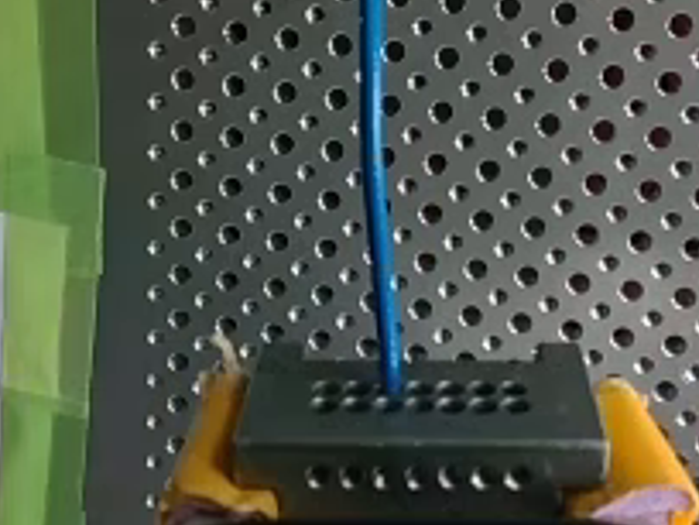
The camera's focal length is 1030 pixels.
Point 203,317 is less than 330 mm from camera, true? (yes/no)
no
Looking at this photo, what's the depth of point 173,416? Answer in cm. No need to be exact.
45
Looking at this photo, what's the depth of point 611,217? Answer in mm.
386
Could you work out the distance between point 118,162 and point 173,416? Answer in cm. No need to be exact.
11
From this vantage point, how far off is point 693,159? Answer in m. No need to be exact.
0.37
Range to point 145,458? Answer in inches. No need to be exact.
18
